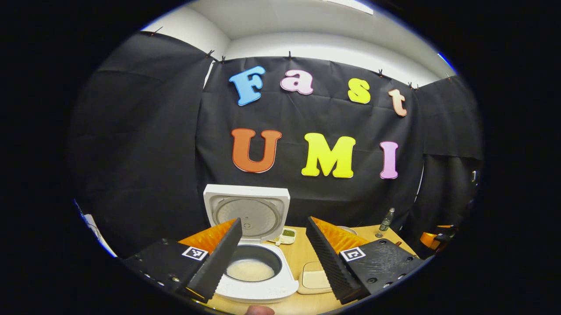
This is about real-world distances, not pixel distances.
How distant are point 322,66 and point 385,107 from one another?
1.806 feet

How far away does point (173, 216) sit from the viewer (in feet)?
2.05

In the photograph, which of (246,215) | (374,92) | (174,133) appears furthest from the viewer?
(374,92)

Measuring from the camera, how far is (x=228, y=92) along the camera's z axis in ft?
2.70

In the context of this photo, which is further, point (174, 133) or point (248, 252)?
point (174, 133)

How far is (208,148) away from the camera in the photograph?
2.734ft

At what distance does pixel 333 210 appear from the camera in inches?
31.97

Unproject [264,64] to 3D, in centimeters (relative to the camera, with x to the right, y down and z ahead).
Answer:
(-11.6, -78.6, 78.7)

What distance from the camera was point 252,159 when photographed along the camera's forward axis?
0.85 metres

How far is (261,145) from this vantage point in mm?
845

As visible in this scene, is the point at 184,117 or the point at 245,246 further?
the point at 184,117

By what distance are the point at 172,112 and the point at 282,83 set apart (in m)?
0.73

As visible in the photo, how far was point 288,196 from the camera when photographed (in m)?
0.34

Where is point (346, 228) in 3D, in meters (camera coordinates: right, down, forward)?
(0.389, 0.454, 0.663)

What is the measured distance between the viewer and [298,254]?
475mm

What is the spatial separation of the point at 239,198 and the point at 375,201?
886mm

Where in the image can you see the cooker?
[259, 267]

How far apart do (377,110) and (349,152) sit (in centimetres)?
39.5
